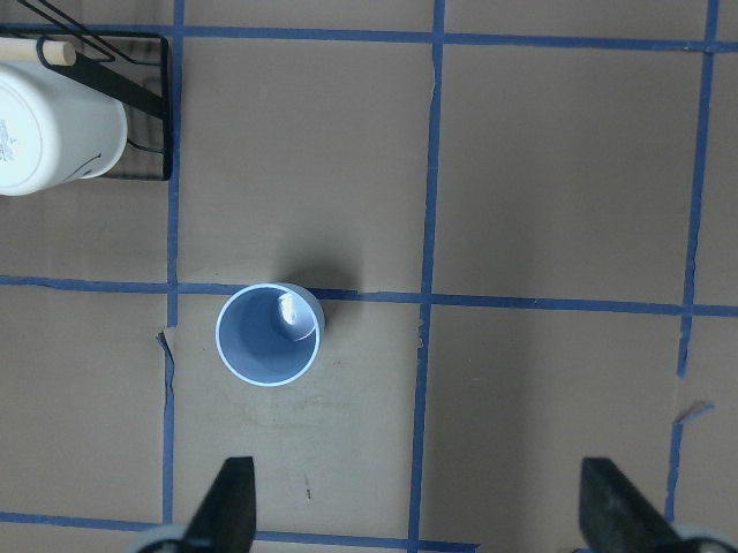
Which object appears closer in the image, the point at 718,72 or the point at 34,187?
the point at 34,187

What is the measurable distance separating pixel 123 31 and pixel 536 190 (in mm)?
411

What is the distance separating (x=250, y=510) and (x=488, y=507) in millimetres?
431

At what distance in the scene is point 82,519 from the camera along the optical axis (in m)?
0.532

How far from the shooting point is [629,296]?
497 mm

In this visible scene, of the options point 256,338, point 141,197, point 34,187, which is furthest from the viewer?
point 141,197

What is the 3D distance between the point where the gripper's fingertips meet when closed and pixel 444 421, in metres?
0.364

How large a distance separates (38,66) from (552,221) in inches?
16.79

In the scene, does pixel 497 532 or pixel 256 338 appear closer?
pixel 256 338

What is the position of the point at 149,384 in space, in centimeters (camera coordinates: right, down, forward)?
(-21.7, 10.3, 52.1)

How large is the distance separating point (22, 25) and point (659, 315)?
655 mm

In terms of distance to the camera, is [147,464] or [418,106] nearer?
[418,106]

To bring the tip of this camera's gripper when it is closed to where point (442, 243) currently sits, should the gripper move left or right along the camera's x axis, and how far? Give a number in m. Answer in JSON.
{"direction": "right", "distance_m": 0.053}

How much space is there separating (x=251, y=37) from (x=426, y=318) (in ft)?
1.011

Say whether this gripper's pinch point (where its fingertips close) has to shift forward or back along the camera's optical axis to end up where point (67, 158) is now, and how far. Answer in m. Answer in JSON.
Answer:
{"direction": "forward", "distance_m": 0.213}

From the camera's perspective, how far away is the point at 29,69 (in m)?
0.357

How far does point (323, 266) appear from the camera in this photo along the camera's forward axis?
0.507 m

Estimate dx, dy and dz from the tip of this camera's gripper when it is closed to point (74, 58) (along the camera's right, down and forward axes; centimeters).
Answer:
(-20.5, -20.0, 18.4)

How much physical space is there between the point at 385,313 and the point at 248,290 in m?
0.143

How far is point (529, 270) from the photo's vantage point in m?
0.499

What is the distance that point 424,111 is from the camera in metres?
0.494

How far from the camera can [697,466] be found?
1.653 feet

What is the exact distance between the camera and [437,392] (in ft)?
1.673

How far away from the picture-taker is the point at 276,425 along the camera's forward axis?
1.701 feet

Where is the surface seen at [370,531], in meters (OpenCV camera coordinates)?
(-0.001, 0.247, 0.521)

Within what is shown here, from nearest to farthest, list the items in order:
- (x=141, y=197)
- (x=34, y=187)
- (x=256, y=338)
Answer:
(x=34, y=187) → (x=256, y=338) → (x=141, y=197)

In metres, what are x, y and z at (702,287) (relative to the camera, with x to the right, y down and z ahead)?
(0.306, 0.008, 0.493)
